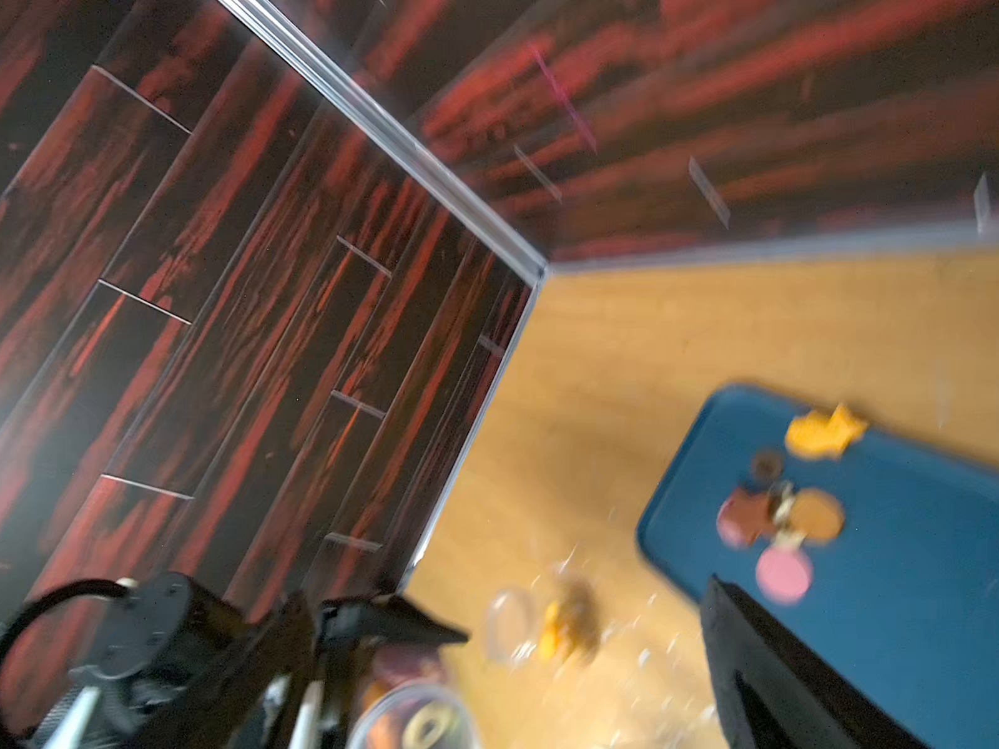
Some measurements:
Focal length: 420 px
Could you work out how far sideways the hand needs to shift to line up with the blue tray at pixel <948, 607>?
right: 0.327 meters
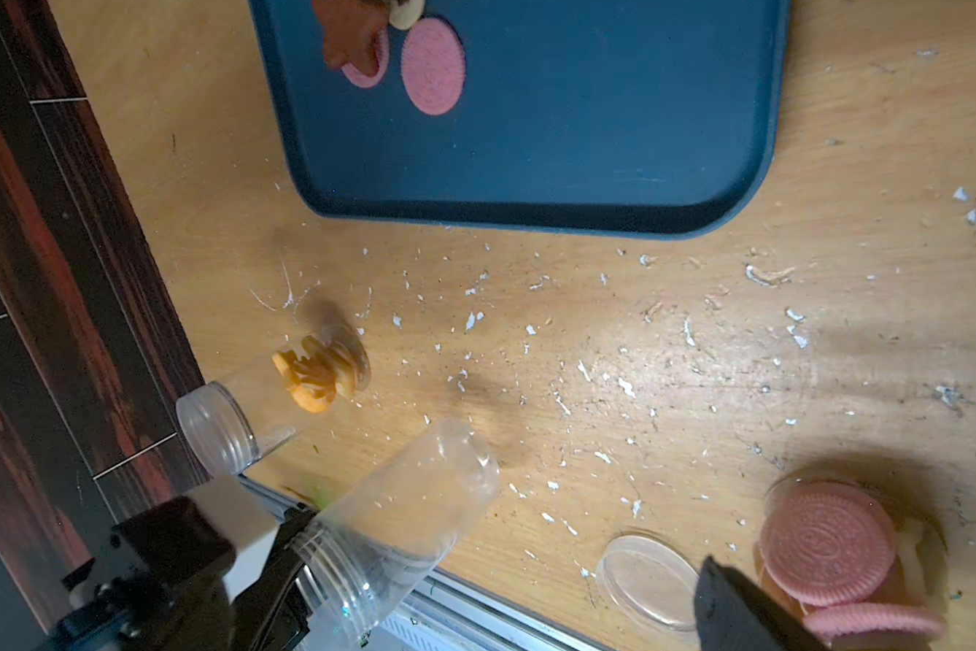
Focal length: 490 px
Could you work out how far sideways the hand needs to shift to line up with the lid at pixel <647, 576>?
right: 0.112 meters
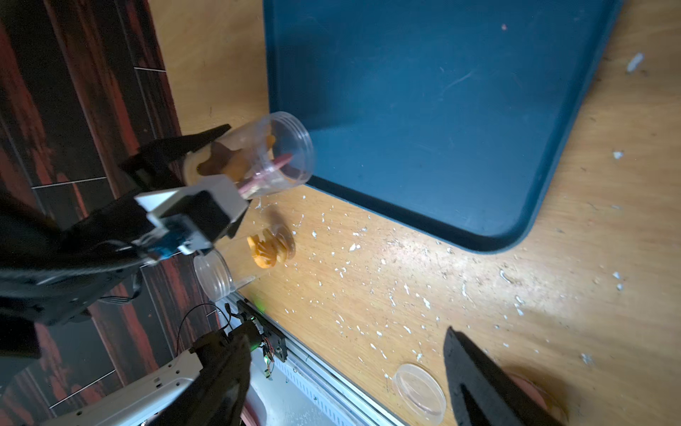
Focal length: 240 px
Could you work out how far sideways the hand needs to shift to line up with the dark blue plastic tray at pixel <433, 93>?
right: 0.070 meters
